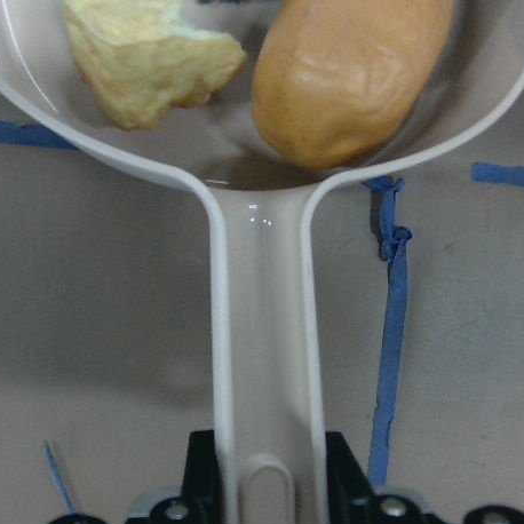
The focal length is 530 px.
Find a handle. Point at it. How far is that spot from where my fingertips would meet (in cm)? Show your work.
Where the fingertips would meet: pixel (266, 466), depth ≈ 16.0 cm
Handle: pixel (269, 409), depth ≈ 14.5 cm
Forward = object depth − fingertip depth = 14.5 − 16.0 = -1.5 cm
Right of the fingertips ≈ 0.0 cm
Down from the fingertips ≈ -2.1 cm
Straight-line distance = √(forward² + right² + down²) = √((-1.5)² + 0.0² + (-2.1)²) = 2.6 cm
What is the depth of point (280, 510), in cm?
14.1
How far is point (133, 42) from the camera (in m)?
0.18
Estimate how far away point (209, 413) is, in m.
0.26
